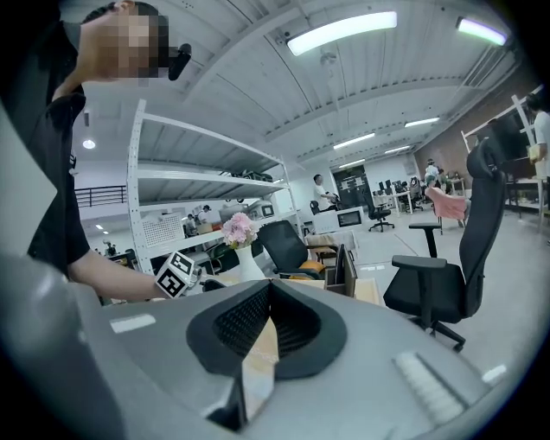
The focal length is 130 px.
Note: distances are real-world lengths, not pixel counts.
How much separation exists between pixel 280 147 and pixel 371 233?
3374mm

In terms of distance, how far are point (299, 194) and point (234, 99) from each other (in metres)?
3.828

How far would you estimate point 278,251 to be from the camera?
106.4 cm

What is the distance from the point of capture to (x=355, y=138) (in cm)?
280.5

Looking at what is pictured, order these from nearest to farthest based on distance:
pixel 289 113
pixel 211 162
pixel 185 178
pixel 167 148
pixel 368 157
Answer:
pixel 185 178 → pixel 167 148 → pixel 211 162 → pixel 289 113 → pixel 368 157

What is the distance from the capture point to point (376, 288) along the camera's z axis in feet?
1.067

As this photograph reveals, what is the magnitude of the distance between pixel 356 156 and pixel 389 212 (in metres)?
2.711

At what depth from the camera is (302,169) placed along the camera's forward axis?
474.4 cm

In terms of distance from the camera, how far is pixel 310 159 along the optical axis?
4254 millimetres

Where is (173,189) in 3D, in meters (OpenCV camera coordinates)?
(-0.836, -0.245, 0.897)

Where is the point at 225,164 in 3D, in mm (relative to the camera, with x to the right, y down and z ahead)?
(-674, -751, 1625)

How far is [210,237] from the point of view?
31.99 inches

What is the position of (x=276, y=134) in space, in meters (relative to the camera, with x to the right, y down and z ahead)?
(0.038, -1.920, 2.612)

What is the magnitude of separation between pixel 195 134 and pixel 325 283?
1.318 meters

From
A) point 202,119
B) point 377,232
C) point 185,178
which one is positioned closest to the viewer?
point 185,178

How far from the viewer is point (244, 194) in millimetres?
1810

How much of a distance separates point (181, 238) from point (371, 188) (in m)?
5.686

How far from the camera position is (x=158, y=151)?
87.5cm

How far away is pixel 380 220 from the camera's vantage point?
292.4cm

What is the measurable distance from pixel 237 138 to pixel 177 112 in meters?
1.418

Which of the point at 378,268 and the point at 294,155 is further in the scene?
the point at 294,155

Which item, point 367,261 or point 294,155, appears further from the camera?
point 294,155

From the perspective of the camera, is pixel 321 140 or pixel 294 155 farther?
pixel 294 155
